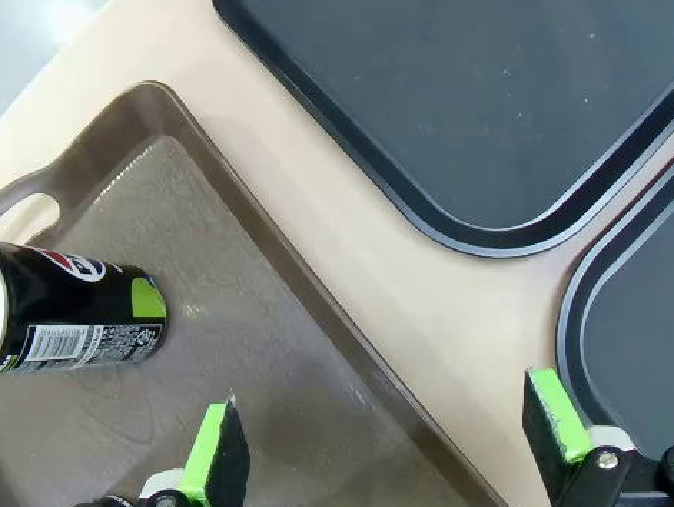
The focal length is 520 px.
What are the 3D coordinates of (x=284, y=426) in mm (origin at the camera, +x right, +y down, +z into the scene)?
(-26, 85, 247)

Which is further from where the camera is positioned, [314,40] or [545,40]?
[314,40]

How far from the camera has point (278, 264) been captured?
25.5 cm

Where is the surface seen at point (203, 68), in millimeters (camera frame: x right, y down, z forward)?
(-77, -106, 279)

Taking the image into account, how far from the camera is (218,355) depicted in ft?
0.845

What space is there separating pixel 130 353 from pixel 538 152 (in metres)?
0.220

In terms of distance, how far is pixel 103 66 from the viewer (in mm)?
296

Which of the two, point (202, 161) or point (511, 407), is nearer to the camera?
point (511, 407)

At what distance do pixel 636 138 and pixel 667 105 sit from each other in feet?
0.093

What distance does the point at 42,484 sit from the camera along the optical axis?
275mm

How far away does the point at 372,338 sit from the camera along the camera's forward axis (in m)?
0.245

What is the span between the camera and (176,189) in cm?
27.2

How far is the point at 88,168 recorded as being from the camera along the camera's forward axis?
27.6cm

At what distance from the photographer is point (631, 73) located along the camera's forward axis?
0.747 feet

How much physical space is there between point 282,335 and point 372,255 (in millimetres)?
59

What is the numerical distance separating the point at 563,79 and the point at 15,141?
1.135 ft

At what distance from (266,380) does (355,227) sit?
0.287ft

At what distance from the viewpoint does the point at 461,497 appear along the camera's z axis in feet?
0.742

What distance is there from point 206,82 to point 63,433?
8.90 inches

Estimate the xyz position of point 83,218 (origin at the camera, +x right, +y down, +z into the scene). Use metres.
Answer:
(-0.151, -0.020, 0.284)

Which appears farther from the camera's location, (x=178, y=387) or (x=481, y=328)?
(x=178, y=387)

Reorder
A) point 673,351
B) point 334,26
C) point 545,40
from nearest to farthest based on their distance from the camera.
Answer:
1. point 673,351
2. point 545,40
3. point 334,26

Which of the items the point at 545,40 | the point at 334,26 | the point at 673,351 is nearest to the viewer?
the point at 673,351
